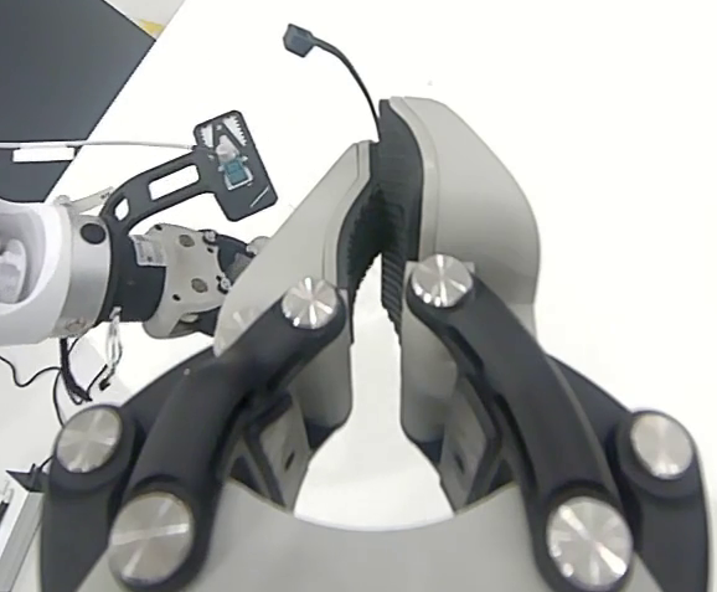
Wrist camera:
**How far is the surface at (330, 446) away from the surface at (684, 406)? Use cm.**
Around 25.9 cm, point to point.

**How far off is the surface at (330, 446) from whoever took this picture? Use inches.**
About 20.1 in from the camera.

